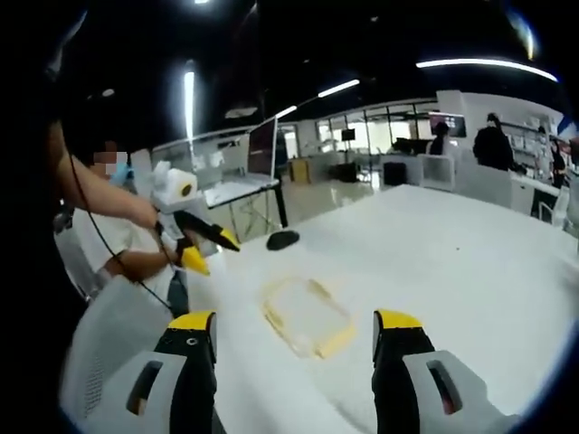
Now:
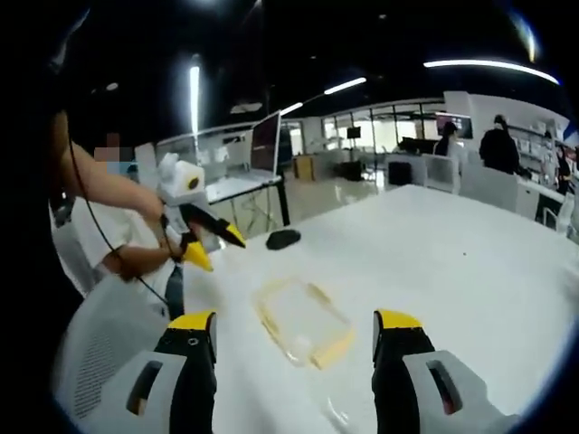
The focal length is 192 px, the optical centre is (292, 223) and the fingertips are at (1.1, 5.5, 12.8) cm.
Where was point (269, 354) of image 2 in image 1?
[273, 348]
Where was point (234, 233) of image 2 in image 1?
[229, 238]
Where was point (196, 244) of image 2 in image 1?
[192, 249]
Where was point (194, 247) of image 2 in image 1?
[190, 252]
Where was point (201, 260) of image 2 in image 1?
[197, 265]
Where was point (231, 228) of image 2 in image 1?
[225, 233]
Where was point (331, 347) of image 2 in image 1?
[332, 339]
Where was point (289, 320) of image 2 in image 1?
[292, 316]
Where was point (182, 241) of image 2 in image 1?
[177, 247]
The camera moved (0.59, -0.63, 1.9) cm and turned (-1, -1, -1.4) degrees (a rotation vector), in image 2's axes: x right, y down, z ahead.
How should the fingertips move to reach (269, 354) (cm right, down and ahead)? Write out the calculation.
In image 1: (273, 348)
Lens distortion: too large to triangulate
Depth by eye ≈ 22.6 cm
Right of the camera ≈ -3.3 cm
Down from the camera ≈ 18.7 cm
From the fingertips = (right, down, depth) − fingertips = (-3.3, 18.7, 22.6) − (1.1, 5.5, 12.8) = (-4.4, 13.2, 9.8) cm
Would closing now pinch that exact spot? no
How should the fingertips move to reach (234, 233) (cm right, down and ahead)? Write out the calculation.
In image 1: (229, 238)
Lens distortion: small
Without the rotation = (229, 238) rotated by (1, 1, 1.4) degrees = (232, 233)
Shift in x = 232 − 234 = -2 px, too small to triangulate
Depth by eye ≈ 33.1 cm
Right of the camera ≈ -10.2 cm
Down from the camera ≈ 1.8 cm
From the fingertips = (right, down, depth) − fingertips = (-10.2, 1.8, 33.1) − (1.1, 5.5, 12.8) = (-11.3, -3.7, 20.3) cm
Would closing now pinch that exact spot? no
